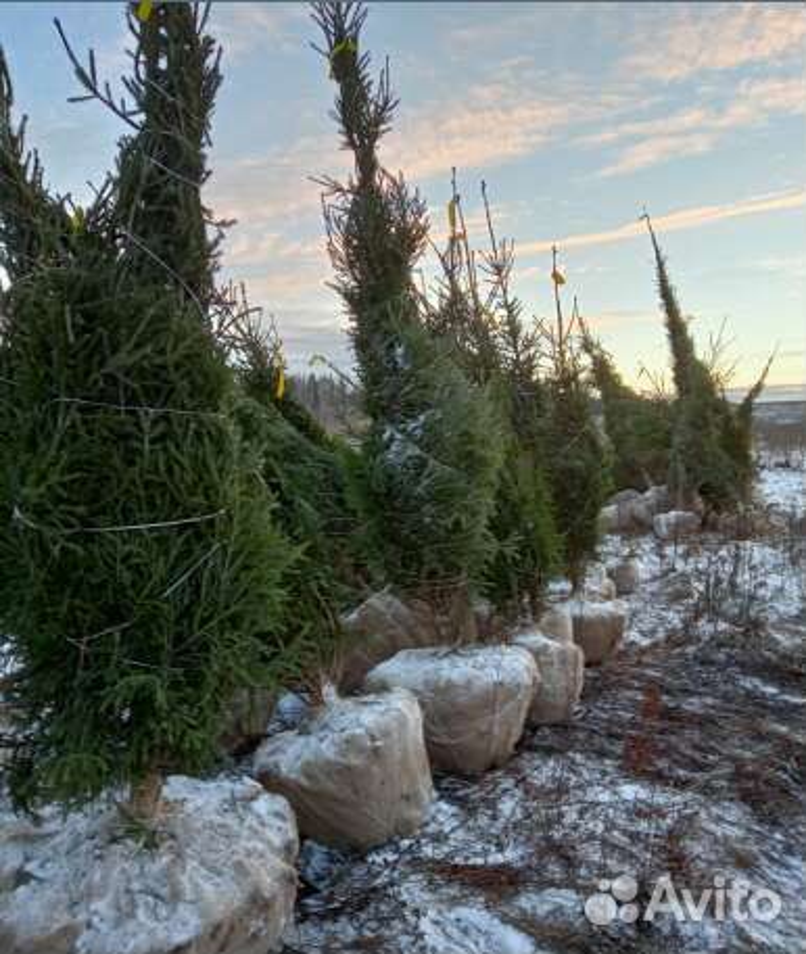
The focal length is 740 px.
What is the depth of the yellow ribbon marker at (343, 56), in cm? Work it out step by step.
Edges: (348, 36), (337, 82)
Physical span parallel to the image plane: about 31.7 cm
Span in the image = sqrt((348 - 337)^2 + (82 - 36)^2) = 47 px
Distance = focal length * physical span / span in the image = 740 * 31.7 / 47 = 499.1 cm
